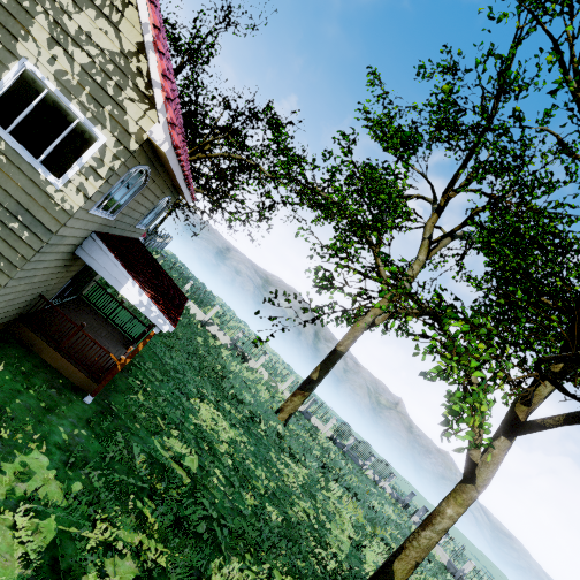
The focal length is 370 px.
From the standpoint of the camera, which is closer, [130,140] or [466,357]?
[466,357]

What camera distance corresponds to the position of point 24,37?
669cm

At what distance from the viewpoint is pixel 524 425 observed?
37.4ft

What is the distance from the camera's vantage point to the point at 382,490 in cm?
3654

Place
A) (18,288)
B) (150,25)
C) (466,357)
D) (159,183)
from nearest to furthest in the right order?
(466,357), (150,25), (18,288), (159,183)

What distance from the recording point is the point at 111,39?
23.0ft

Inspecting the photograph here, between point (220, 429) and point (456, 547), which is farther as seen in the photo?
point (456, 547)

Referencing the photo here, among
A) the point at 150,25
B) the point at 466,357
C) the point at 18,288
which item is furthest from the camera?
the point at 18,288

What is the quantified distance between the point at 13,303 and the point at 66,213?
2967 mm

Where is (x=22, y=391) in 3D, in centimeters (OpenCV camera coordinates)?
(-618, 235, 789)

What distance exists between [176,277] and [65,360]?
3154cm

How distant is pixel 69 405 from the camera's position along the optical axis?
29.0ft

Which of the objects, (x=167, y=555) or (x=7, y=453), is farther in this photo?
(x=167, y=555)

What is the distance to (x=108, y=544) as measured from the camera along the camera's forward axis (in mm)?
6536

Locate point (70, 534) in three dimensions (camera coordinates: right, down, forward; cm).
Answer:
(-392, 436, 606)

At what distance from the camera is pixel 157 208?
13636 mm

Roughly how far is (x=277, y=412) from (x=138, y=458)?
684 inches

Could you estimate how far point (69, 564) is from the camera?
563cm

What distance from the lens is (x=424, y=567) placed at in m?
25.0

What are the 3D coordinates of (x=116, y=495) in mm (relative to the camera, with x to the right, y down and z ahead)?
(-3882, 4588, 7714)

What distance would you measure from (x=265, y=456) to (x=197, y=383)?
195 inches

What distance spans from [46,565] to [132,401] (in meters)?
6.18

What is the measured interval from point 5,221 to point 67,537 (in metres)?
6.03
